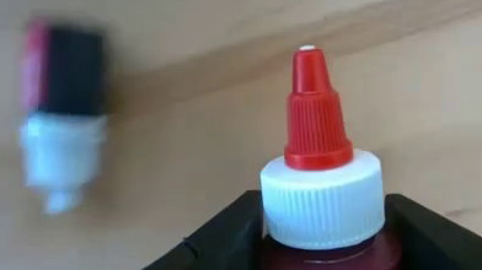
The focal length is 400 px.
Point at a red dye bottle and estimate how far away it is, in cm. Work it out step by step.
Location: (331, 253)
Opposite edges: (263, 205), (382, 199)
Size in pixels = sqrt((382 - 263)^2 + (205 - 199)^2) = 119 px
Real size ≈ 2.5 cm
Distance from the camera = focal length * real size / size in pixels = 400 * 2.5 / 119 = 8.4 cm
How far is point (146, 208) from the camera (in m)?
0.119
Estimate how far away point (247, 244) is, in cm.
8.1
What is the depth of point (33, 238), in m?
0.114
